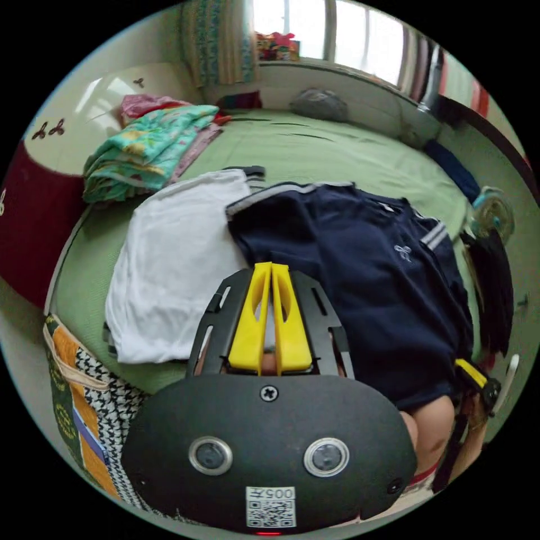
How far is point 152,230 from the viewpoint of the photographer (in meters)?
0.268

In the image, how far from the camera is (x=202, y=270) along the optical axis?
24.9 centimetres

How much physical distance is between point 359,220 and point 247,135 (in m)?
0.705

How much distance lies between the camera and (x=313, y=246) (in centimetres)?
27.8

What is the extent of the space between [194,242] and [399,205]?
0.555m

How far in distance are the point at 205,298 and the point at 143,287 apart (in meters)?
0.125

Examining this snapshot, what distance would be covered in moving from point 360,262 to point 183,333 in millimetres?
336

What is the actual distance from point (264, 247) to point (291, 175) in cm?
29.1

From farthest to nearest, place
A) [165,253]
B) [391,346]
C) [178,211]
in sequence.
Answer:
[178,211] > [165,253] > [391,346]

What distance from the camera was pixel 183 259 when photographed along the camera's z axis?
0.827ft

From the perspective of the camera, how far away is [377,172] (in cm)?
44.8

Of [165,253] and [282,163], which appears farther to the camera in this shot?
[282,163]

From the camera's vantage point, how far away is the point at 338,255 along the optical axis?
0.276 m

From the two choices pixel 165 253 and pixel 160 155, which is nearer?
pixel 165 253

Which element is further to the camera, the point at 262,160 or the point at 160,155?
the point at 262,160

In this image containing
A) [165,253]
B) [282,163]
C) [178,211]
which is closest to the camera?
[165,253]

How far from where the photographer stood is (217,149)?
0.519 m

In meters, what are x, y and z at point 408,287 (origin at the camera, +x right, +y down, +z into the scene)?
(0.283, 0.027, 0.255)

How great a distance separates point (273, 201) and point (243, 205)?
5.3 centimetres

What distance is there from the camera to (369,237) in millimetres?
300

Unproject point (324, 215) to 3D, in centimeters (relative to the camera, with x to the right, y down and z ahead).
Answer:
(10.7, -12.5, 30.6)

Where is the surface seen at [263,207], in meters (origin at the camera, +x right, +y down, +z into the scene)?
(-0.016, -0.116, 0.259)

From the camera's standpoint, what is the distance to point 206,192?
12.72 inches
